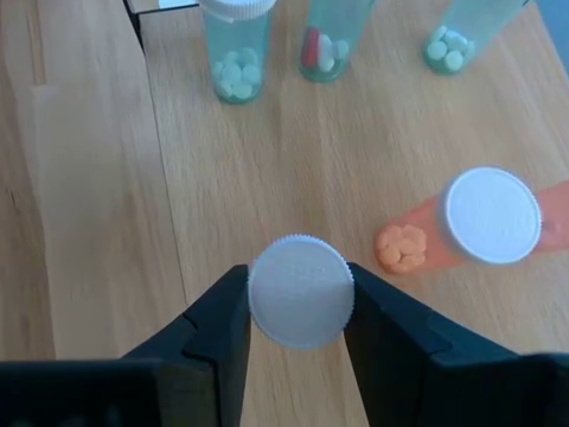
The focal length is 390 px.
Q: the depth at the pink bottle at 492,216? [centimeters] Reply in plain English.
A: The depth of the pink bottle at 492,216 is 10.4cm.
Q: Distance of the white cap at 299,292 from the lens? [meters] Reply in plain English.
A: The estimated depth of the white cap at 299,292 from the camera is 0.093m.
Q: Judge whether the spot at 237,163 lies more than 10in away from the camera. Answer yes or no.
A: No.
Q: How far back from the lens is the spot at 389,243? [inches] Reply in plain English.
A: Measured from the camera, the spot at 389,243 is 6.1in away.
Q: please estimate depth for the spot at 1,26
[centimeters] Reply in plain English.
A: The distance from the camera to the spot at 1,26 is 32.2cm.
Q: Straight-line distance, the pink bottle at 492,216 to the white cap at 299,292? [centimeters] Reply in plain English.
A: Taking depth into account, the pink bottle at 492,216 and the white cap at 299,292 are 5.5cm apart.
